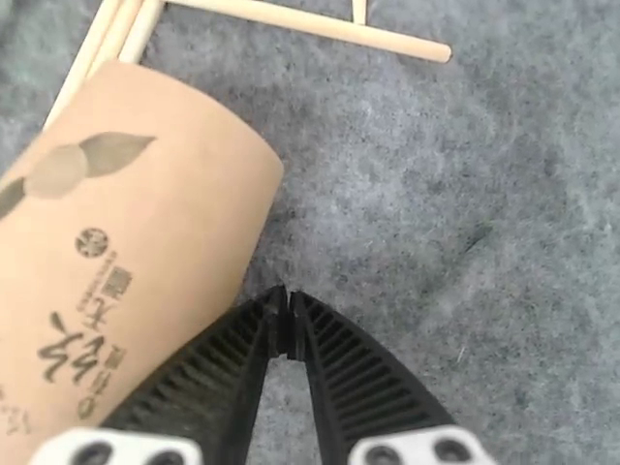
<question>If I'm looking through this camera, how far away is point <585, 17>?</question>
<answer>About 16 cm.</answer>
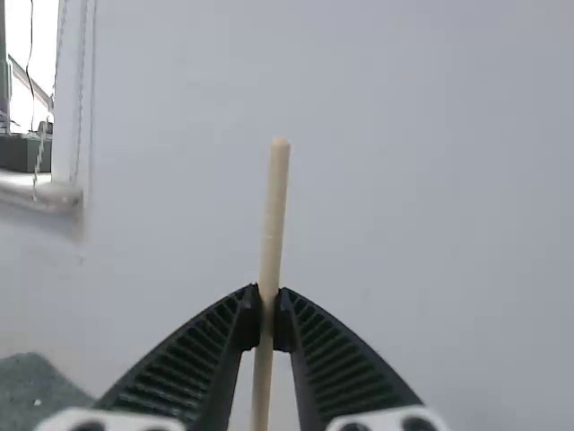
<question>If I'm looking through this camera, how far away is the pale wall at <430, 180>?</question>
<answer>About 35 cm.</answer>
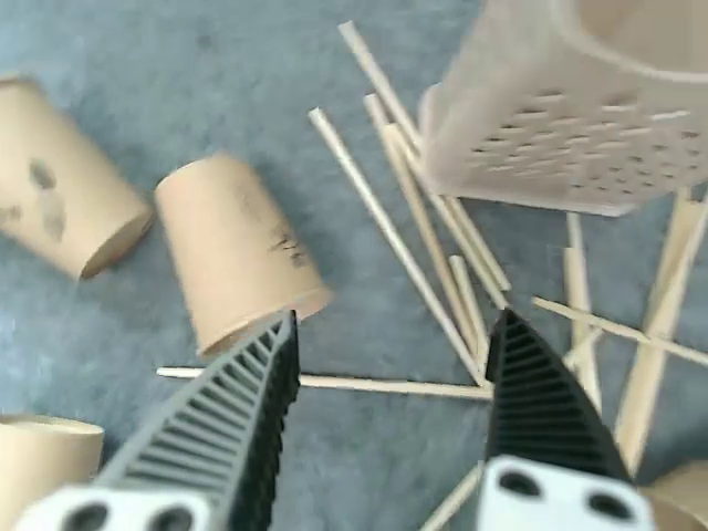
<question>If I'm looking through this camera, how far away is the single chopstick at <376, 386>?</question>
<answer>About 30 cm.</answer>
